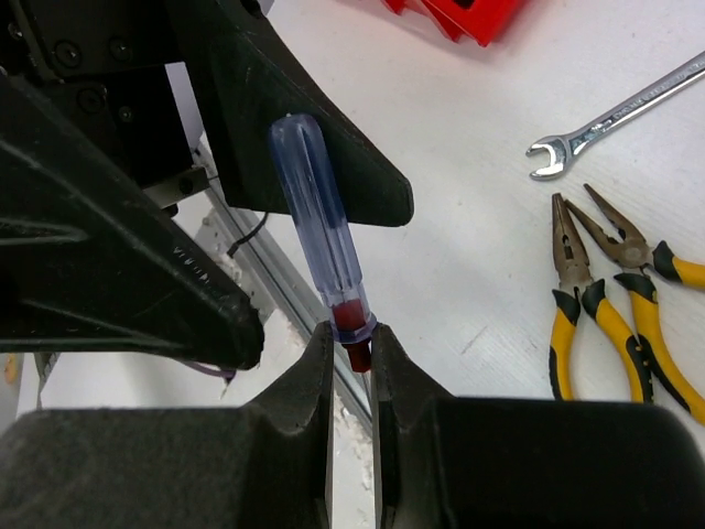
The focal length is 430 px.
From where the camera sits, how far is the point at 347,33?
49.0cm

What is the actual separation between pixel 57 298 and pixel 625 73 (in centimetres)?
35.6

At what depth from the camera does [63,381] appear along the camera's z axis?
32.41 inches

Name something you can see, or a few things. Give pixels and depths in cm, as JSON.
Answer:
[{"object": "blue-handled screwdriver", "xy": [317, 237], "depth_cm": 12.6}, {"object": "yellow pliers", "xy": [564, 353], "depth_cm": 28.3}]

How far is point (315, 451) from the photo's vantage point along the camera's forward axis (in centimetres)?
7.1

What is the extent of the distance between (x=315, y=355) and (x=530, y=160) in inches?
11.15

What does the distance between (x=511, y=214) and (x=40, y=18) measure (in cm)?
30.1

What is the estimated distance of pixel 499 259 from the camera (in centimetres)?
33.4

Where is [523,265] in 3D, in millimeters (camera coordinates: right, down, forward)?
(123, -2, 322)

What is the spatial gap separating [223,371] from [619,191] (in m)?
0.45

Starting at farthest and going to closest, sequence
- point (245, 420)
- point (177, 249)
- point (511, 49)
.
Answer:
1. point (511, 49)
2. point (177, 249)
3. point (245, 420)

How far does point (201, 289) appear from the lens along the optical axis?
2.84 inches

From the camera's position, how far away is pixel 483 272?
0.34 metres

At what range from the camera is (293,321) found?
0.46m

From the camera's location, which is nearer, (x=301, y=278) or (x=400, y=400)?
(x=400, y=400)

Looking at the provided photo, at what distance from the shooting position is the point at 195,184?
0.17 meters

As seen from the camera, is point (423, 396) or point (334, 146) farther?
point (334, 146)

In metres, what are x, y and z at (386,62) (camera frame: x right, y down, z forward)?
(0.029, -0.212, 0.445)
